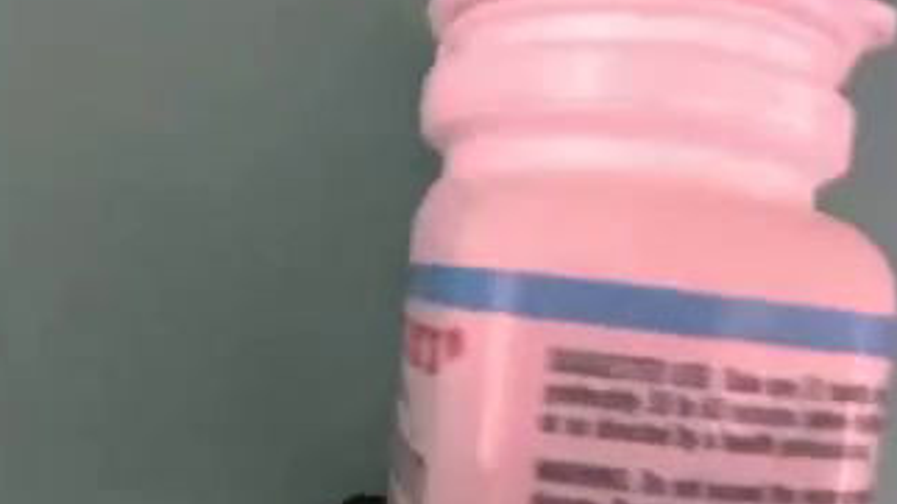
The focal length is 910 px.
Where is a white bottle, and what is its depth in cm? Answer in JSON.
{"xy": [636, 424], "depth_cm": 6.5}
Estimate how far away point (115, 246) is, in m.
0.099
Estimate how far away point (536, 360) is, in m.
0.065
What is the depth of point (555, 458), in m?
0.066
